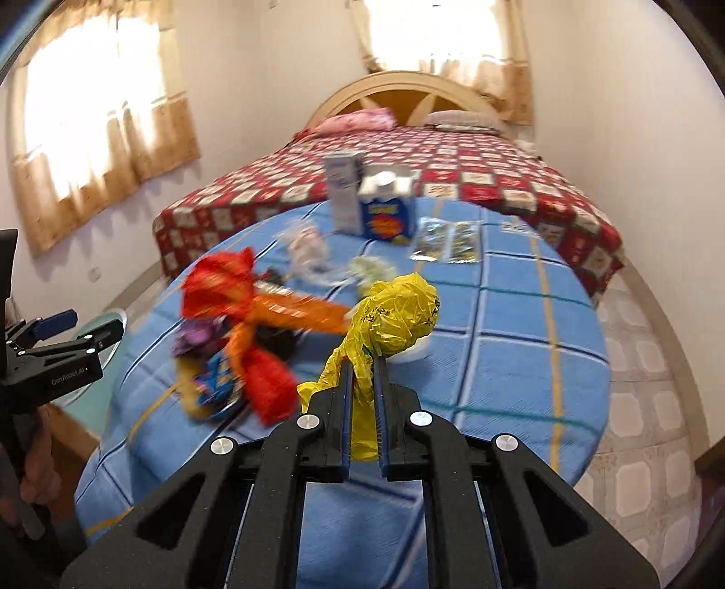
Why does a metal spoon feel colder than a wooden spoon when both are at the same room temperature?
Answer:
Metal conducts heat away from the hand more quickly than wood does.
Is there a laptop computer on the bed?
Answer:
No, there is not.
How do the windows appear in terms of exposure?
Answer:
Bright and overexposed.
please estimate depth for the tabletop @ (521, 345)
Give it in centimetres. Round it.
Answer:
I'd estimate 22cm.
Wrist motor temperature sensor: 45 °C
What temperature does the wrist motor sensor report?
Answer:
45 °C
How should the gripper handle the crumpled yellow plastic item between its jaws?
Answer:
It should maintain a gentle but secure grip, as the thin plastic may slip or tear.
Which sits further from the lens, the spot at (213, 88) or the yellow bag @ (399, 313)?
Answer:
The spot at (213, 88) is the more distant one.
